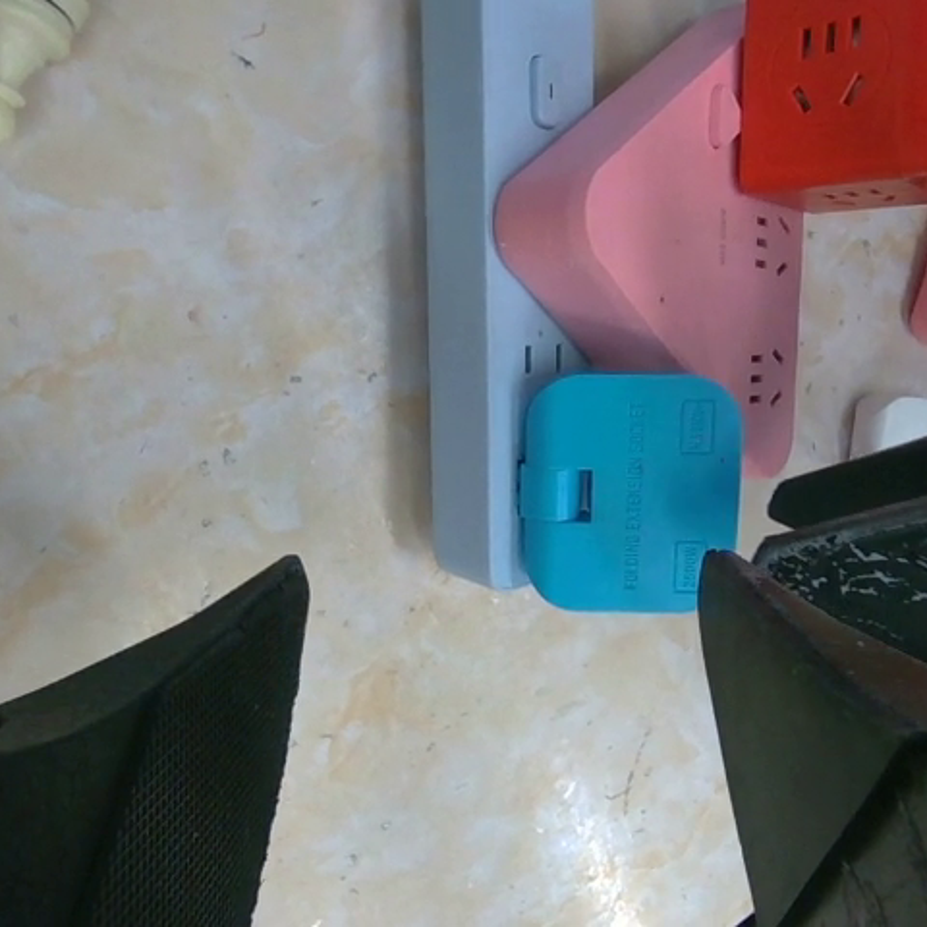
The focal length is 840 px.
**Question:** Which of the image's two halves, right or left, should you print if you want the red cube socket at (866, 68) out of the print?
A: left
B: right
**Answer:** A

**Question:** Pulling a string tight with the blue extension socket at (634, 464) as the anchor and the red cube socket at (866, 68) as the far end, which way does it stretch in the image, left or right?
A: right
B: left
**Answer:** A

